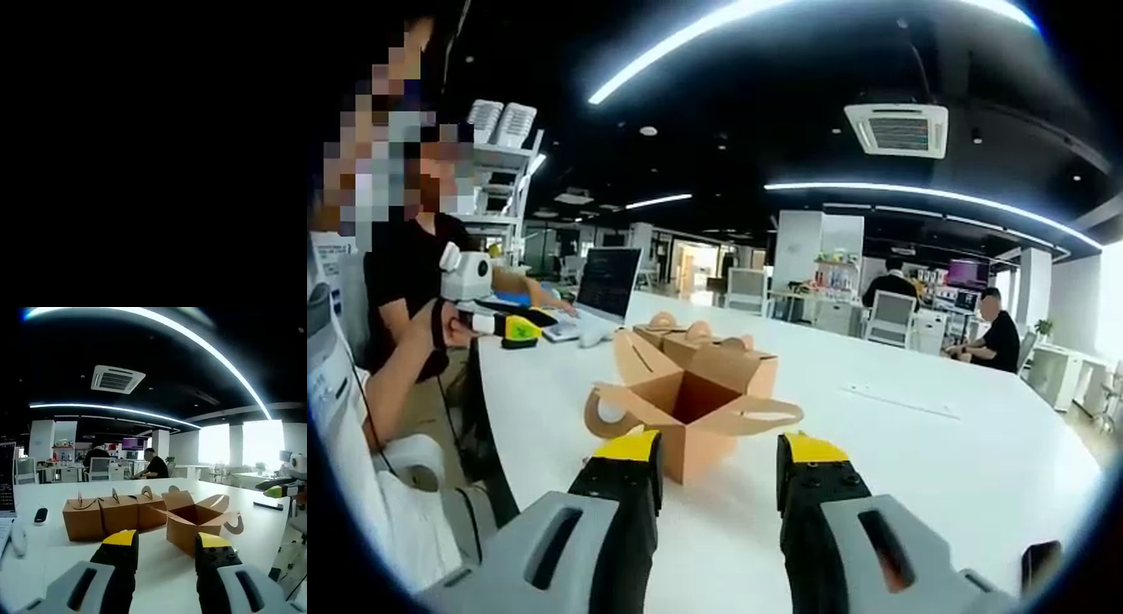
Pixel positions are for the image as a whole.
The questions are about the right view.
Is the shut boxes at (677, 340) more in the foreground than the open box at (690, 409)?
Nope
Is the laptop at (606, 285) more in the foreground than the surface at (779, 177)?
Yep
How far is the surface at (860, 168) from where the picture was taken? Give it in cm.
293.4 cm
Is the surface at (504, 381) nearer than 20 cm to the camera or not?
Nope
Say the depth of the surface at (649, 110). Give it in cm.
233.0 cm
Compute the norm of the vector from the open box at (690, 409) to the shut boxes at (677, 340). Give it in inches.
6.6 in
